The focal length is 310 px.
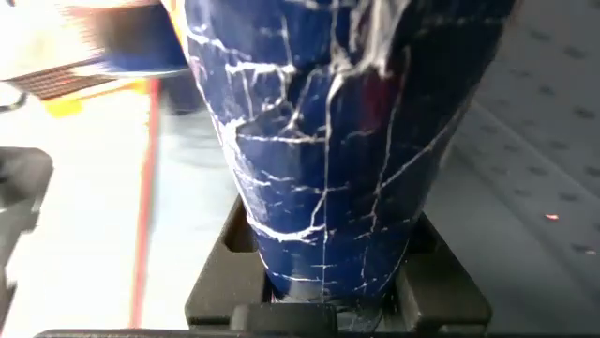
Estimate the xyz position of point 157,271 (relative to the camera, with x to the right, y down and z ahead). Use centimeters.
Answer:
(-11.0, 8.0, 23.5)

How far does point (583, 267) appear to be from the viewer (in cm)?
19.7

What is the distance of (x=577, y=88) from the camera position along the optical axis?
0.18 meters

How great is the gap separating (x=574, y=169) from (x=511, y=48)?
0.303ft

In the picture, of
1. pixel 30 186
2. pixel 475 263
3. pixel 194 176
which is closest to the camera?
pixel 475 263

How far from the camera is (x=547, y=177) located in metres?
0.21

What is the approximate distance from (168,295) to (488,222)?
0.824 ft

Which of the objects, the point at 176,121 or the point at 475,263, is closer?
the point at 475,263

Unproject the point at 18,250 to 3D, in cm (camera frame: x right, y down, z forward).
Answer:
(-39.2, 11.4, 42.3)

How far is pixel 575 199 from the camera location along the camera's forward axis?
19.3 centimetres

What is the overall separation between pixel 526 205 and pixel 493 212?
0.02m

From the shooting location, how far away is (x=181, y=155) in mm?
325

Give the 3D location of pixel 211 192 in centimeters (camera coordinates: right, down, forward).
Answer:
(-8.3, 2.2, 28.7)

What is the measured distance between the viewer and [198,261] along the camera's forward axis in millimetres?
238

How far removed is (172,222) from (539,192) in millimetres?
286

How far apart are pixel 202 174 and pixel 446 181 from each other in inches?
9.03

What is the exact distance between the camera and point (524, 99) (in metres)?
0.21

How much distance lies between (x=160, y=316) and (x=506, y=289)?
0.24 metres

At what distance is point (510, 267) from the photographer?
0.22m

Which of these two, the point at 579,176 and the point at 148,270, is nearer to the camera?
the point at 579,176

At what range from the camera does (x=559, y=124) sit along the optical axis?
0.19 metres

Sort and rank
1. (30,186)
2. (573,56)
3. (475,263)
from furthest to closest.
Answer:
(30,186), (475,263), (573,56)
